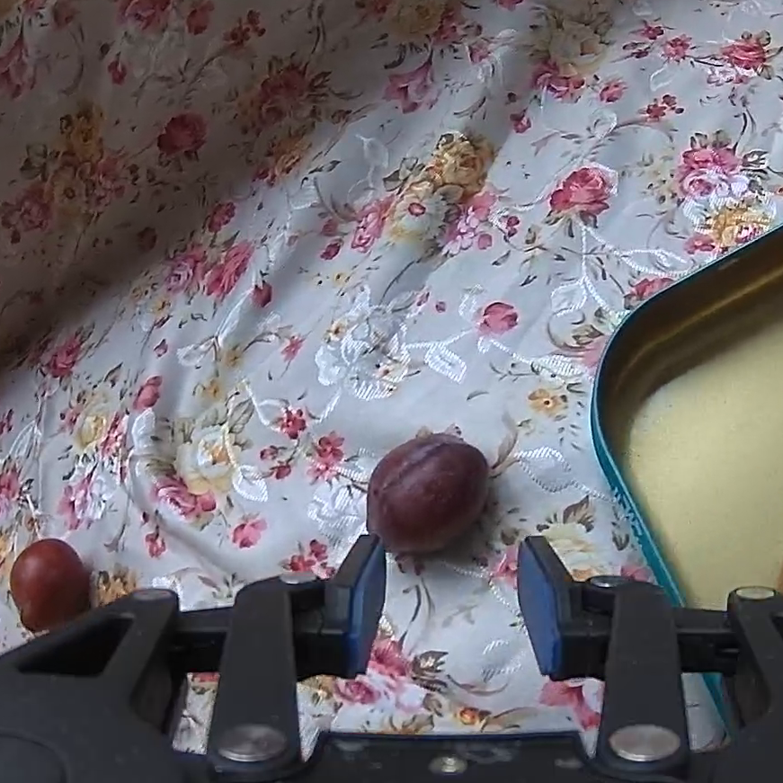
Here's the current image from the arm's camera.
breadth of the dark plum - 0.036 m.
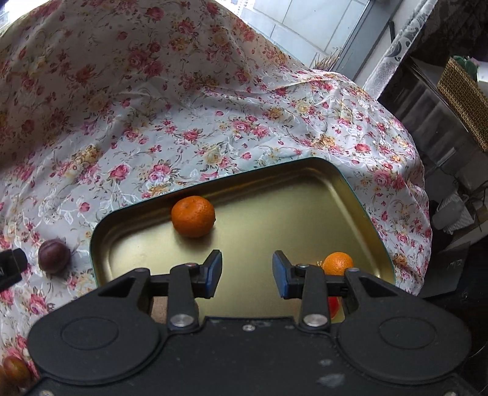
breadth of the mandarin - 0.042 m.
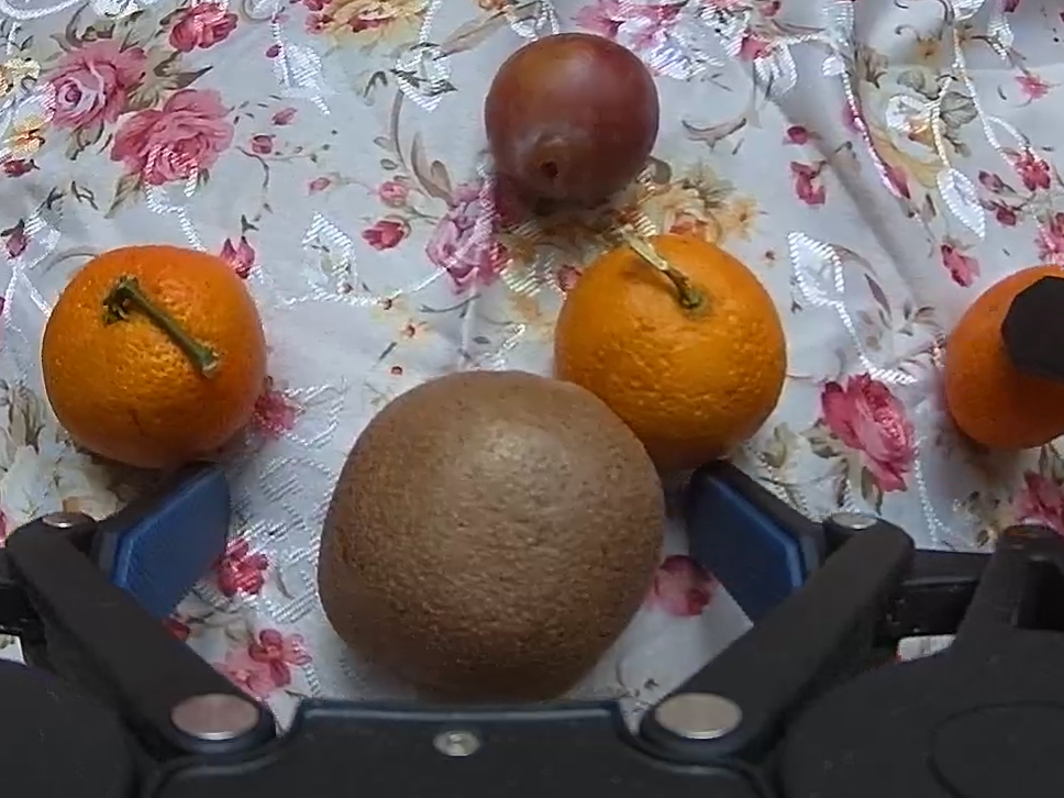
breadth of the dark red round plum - 0.034 m.
